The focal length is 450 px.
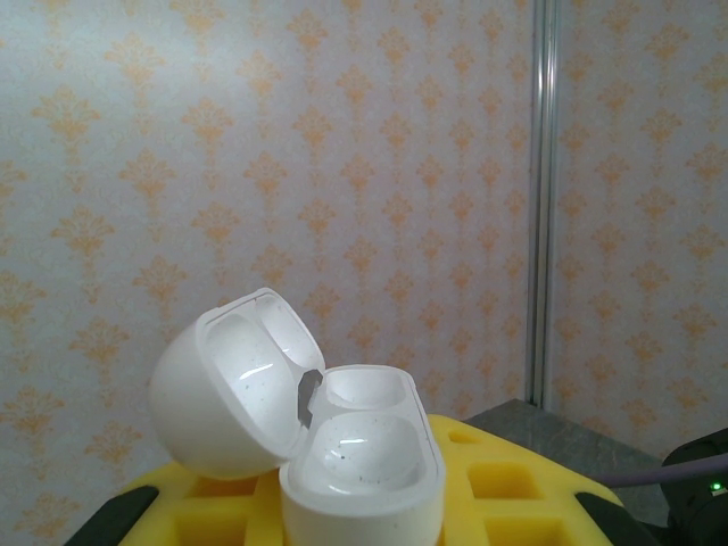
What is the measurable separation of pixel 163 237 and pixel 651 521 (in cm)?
71.6

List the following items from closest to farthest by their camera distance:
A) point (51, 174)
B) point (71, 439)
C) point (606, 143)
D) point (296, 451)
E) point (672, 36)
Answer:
point (296, 451), point (51, 174), point (71, 439), point (672, 36), point (606, 143)

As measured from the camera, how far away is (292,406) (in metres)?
0.071

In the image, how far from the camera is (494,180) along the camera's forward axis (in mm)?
824

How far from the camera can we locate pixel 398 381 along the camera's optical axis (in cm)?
9.1

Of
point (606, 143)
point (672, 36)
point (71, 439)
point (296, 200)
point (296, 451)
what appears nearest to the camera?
point (296, 451)

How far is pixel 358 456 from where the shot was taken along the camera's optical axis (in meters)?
0.064

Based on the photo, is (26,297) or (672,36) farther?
(672,36)

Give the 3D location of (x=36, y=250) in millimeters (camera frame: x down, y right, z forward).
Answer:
(-24, -334, 461)

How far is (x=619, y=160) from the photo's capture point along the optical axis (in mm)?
761

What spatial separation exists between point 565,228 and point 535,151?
159 mm

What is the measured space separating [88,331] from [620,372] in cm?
84.6

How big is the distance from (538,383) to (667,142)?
1.669 ft

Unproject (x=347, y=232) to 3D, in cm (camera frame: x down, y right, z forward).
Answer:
(-6.1, -1.6, 66.4)

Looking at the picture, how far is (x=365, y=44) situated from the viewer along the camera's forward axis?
642mm

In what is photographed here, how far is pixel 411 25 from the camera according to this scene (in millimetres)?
681

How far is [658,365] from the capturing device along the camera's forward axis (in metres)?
0.752

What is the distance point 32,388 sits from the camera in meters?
0.472

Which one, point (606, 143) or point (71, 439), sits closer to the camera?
point (71, 439)

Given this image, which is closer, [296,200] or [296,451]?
[296,451]

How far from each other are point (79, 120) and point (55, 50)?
0.067m

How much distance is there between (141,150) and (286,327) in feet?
1.619

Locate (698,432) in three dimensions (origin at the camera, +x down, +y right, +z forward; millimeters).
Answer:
(256, 548, 714)
